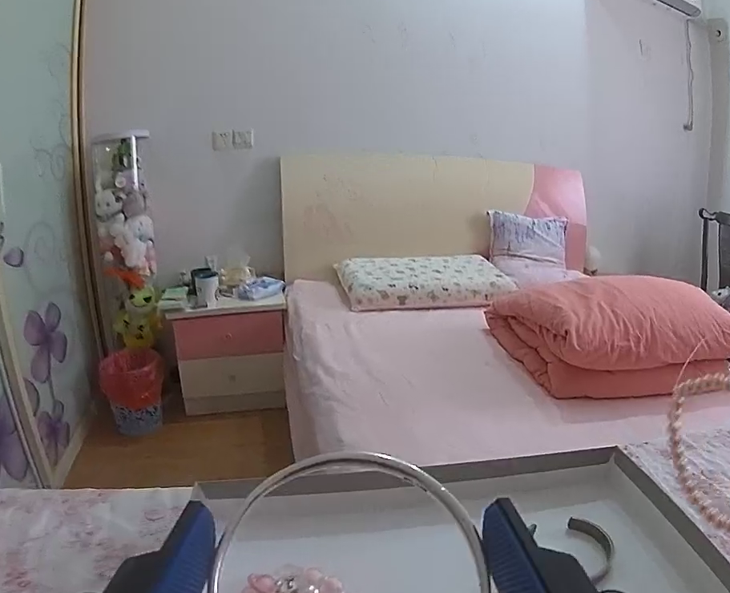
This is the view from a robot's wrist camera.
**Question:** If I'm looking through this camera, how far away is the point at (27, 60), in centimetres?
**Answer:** The camera is 127.8 cm from the point at (27, 60).

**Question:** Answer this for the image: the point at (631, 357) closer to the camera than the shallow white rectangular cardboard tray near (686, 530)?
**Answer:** No.

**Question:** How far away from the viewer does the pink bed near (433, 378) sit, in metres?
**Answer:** Estimated at 1.253 m.

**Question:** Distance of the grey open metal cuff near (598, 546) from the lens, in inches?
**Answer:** About 10.8 in from the camera.

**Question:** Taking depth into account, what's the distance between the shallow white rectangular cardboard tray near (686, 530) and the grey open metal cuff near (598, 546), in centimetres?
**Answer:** roughly 6.5 cm

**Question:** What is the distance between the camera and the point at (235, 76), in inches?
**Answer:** 76.1 in or so.

